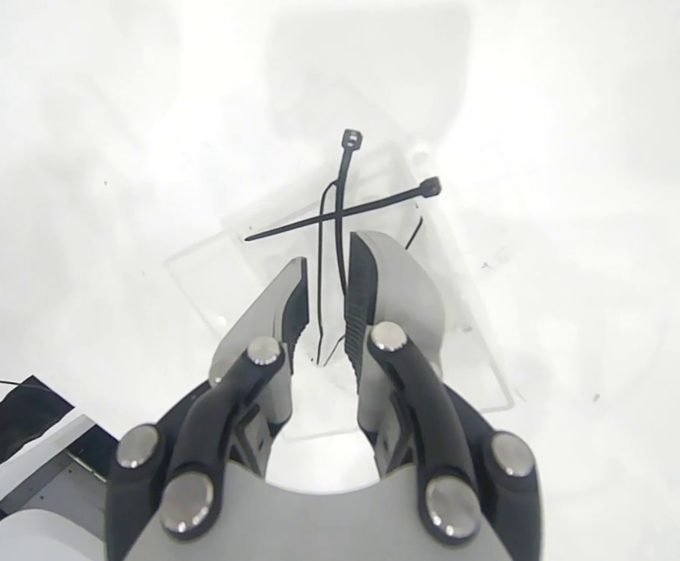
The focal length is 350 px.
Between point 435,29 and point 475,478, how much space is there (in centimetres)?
12.5

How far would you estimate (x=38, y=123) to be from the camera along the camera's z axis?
0.156 meters

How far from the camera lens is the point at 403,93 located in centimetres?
11.8

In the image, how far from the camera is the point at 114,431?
26.3 centimetres

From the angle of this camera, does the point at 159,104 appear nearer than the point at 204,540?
No

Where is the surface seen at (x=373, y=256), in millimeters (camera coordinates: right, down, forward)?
(10, -8, 110)

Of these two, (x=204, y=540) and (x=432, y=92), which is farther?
(x=432, y=92)

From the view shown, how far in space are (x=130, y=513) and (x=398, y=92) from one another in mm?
134

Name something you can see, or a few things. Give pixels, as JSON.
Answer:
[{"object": "clear plastic tray", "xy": [480, 355]}]

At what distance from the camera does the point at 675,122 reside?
0.107 m

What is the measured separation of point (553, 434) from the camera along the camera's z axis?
0.171m

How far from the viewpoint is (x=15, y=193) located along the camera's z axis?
179mm

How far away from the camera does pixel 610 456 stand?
16.9 cm

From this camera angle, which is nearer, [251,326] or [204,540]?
[204,540]

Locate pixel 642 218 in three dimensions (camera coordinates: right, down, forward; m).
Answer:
(0.101, -0.021, 0.121)

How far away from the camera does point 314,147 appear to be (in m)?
0.134

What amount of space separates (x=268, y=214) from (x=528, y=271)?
109mm

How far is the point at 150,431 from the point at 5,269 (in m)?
0.223
